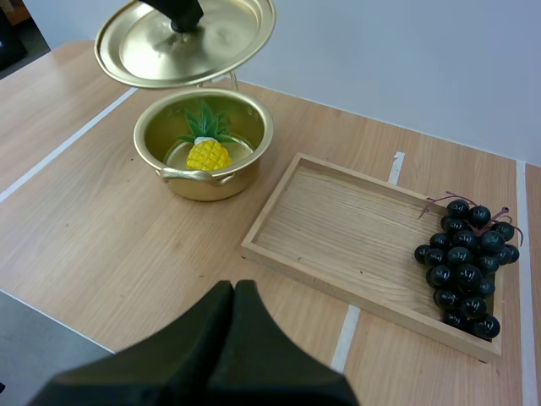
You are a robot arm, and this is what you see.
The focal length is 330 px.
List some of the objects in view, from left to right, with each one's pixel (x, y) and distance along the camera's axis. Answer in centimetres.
gold metal pot: [156, 131]; 42.0 cm
yellow toy pineapple: [209, 131]; 43.5 cm
wooden tray: [352, 237]; 37.7 cm
black grape bunch: [462, 260]; 30.3 cm

